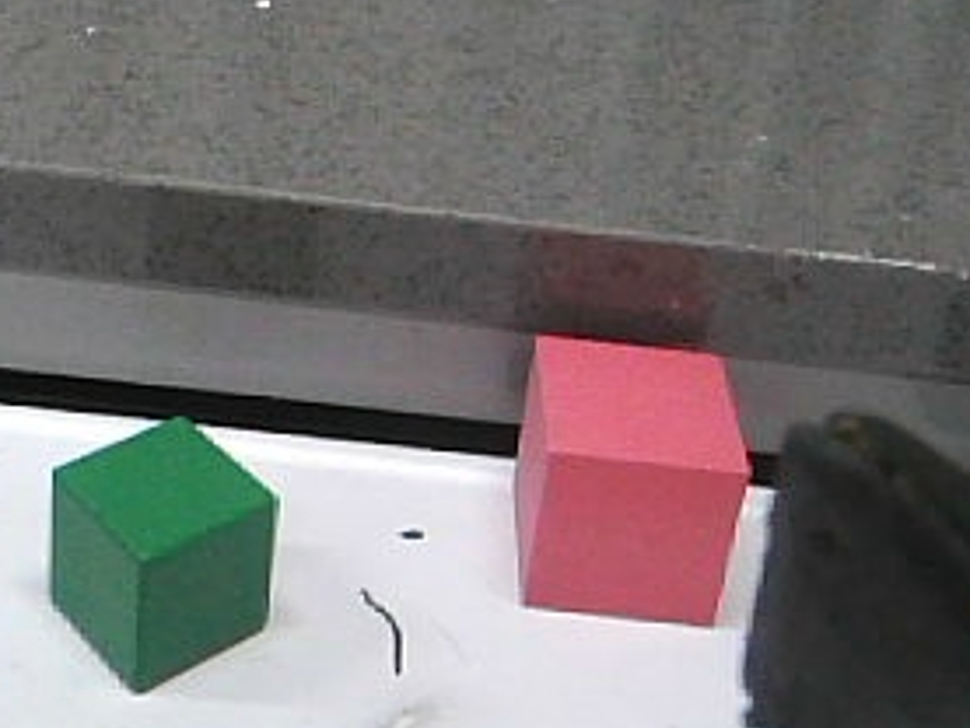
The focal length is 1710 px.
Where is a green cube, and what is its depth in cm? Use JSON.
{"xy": [162, 526], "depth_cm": 47.9}
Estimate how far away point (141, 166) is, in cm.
56.5
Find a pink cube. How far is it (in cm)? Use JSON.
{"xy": [628, 453], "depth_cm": 50.7}
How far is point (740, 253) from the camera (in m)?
0.550
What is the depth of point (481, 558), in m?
0.551
